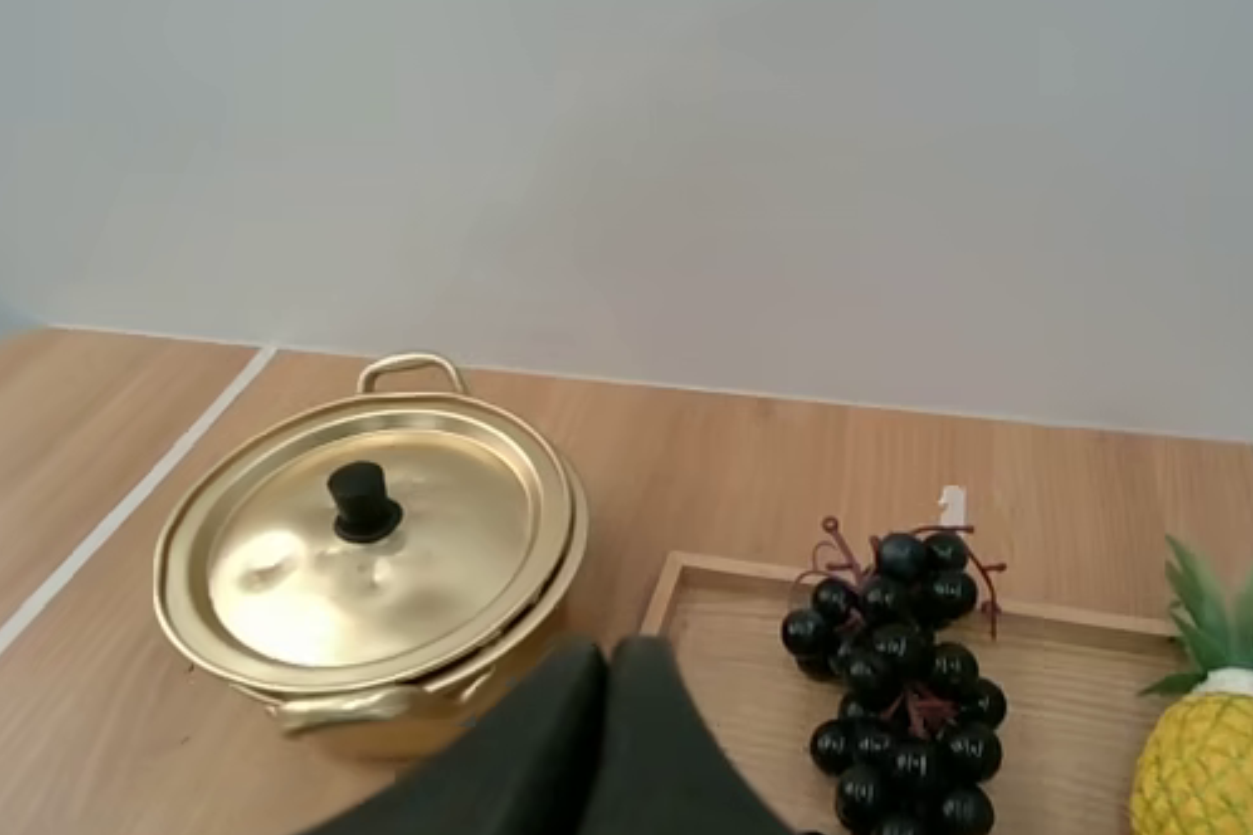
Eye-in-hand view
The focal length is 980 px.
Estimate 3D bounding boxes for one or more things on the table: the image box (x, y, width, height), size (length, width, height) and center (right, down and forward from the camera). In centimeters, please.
gold metal pot: [153, 355, 436, 405]; [30.1, 16.5, 10.1]; [-13.1, 3.3, 48.0] cm

